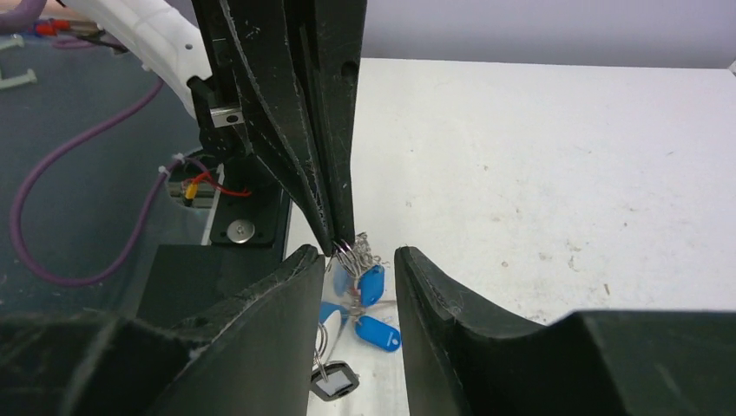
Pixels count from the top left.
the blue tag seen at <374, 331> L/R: right
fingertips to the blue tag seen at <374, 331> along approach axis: 5.8 centimeters
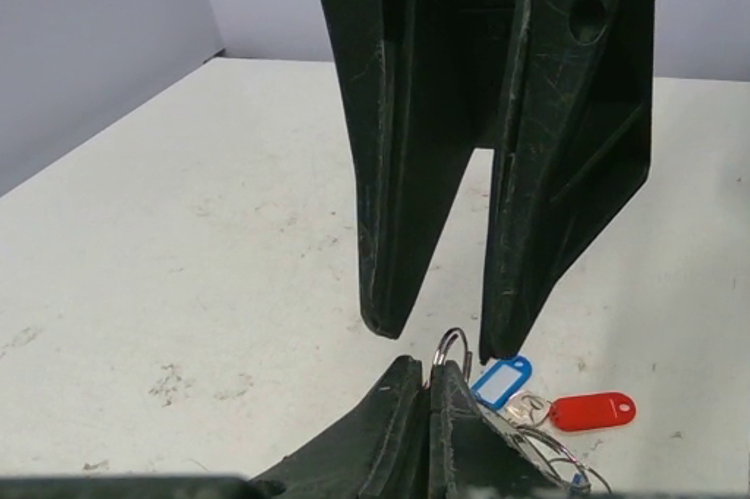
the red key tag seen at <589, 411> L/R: right
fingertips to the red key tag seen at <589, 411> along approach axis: 9.6 centimeters
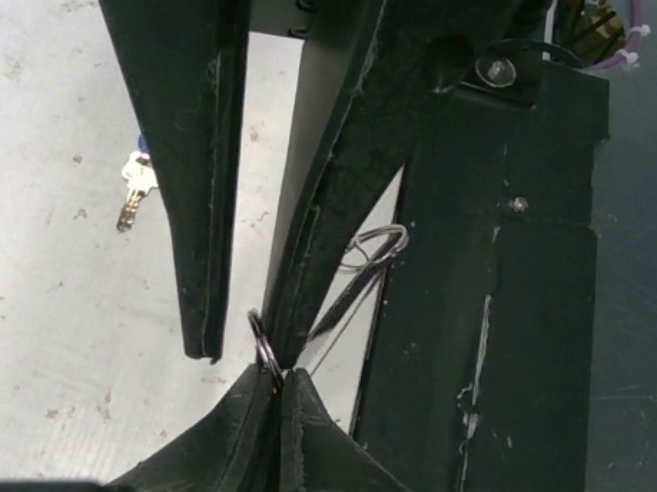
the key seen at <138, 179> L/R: left
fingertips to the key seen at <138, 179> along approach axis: 21.0 centimeters
